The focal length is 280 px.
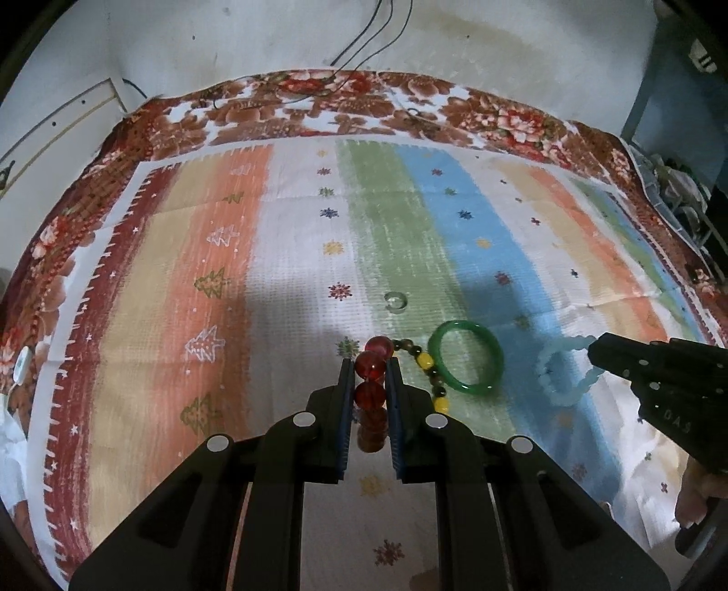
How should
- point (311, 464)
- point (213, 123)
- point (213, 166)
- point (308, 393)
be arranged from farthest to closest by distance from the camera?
point (213, 123) > point (213, 166) > point (308, 393) > point (311, 464)

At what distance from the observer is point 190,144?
0.45m

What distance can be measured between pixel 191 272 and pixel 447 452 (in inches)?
11.94

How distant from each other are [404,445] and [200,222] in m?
0.36

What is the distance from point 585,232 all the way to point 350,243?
0.46 meters

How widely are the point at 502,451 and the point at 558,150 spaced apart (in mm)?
992

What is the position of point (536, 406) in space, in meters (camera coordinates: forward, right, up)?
(0.217, 0.158, -0.101)

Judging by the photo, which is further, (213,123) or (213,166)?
(213,123)

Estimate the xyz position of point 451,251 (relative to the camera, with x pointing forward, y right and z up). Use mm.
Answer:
(324, 100, 59)

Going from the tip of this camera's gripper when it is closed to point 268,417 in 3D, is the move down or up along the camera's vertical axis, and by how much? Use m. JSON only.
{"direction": "down", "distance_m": 0.056}

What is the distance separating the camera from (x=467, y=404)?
0.711 ft

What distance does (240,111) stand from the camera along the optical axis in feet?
1.72

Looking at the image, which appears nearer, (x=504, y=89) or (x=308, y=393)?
(x=308, y=393)

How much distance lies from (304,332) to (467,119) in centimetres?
74.8

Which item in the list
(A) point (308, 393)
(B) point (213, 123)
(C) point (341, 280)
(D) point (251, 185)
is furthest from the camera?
(B) point (213, 123)

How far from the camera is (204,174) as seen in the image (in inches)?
14.93

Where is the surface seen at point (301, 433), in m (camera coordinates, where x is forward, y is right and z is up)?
(0.069, -0.018, -0.037)

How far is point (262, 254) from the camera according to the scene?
11.32 inches

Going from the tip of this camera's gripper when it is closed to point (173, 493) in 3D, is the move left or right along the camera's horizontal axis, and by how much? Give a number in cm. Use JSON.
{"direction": "left", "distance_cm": 4.6}

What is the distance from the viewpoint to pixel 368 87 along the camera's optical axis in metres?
0.64

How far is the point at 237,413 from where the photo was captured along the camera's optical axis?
0.626ft

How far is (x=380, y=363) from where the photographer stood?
0.387 ft

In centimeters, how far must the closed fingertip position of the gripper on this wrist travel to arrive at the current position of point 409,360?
11.3

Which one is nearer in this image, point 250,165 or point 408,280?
point 408,280

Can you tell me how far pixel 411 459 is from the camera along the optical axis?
6.4cm

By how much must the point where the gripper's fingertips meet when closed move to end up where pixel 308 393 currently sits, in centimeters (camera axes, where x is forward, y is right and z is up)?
(7.9, -4.8, -4.0)

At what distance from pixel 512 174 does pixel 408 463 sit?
60.7 centimetres
